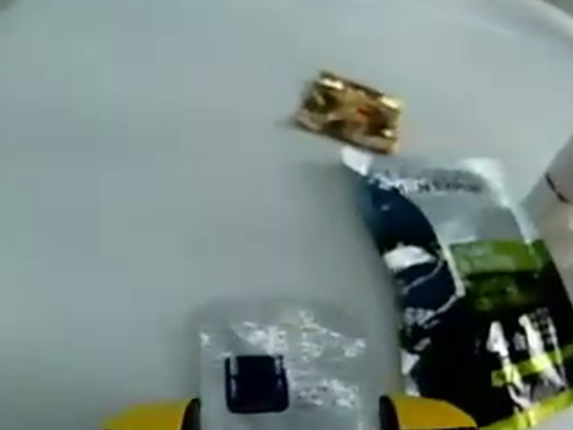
Input: Could you estimate how far the spot at pixel (x=110, y=401) is from the camera (m)? Leave out the unit.
Output: 0.112
Input: Tell me how much more distant the spot at pixel (x=429, y=68) is than the spot at pixel (x=559, y=378). Give it in m. Leave out the unit.
Output: 0.159
Input: does the spot at pixel (x=84, y=361) sit further than 0.06 metres away from the lens
Reply YES or NO.
Output: YES
Input: What's the depth to the spot at pixel (x=319, y=237) (m)? Leave out the unit.
Output: 0.167
Input: Please compare the spot at pixel (x=460, y=103) and the spot at pixel (x=451, y=16) and say which is nearer to the camera.
Output: spot at pixel (x=460, y=103)
